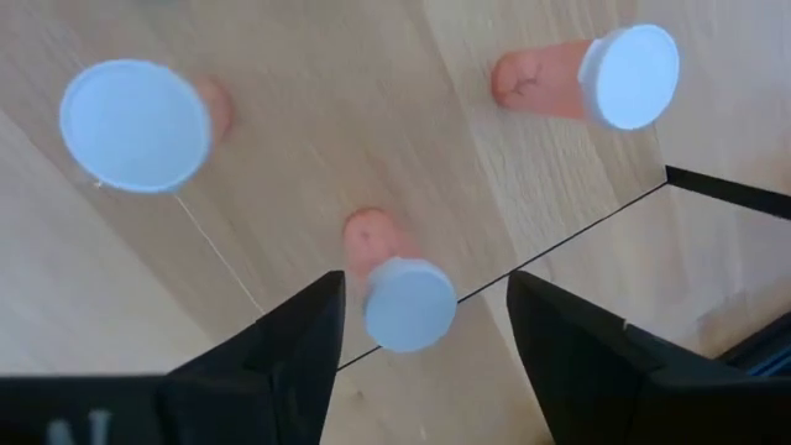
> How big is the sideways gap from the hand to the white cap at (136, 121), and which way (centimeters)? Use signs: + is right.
-6.0
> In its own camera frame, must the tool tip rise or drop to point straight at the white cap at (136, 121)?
up
